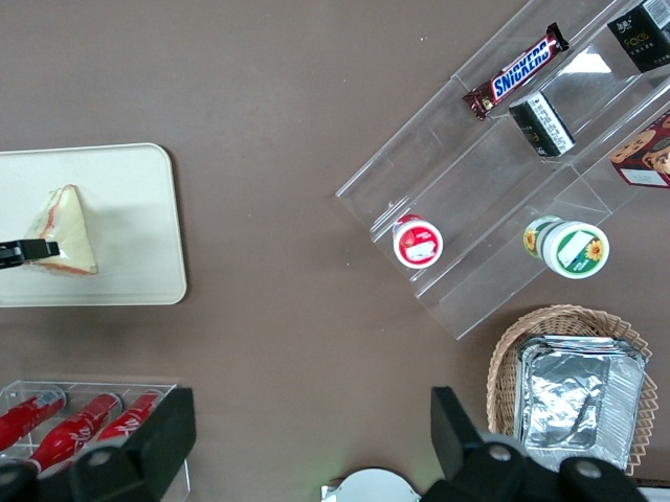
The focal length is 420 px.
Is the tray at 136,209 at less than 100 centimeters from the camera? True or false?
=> True
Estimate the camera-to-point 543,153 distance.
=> 44.5 centimeters
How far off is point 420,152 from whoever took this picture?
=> 58.6 centimeters
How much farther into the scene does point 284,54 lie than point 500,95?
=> 8.4 centimeters
